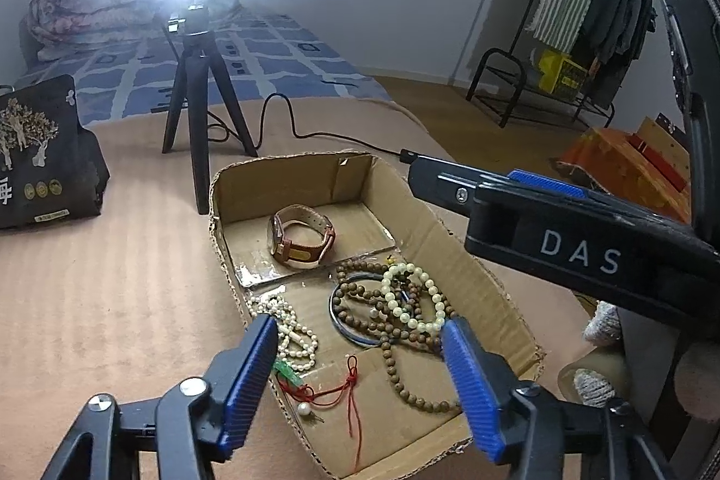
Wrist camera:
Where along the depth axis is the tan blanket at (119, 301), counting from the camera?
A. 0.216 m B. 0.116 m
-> A
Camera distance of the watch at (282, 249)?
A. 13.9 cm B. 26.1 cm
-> B
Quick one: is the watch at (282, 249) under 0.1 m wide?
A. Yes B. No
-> A
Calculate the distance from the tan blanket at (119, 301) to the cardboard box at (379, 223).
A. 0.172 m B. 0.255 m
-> B
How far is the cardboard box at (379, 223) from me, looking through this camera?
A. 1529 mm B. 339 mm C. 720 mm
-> B
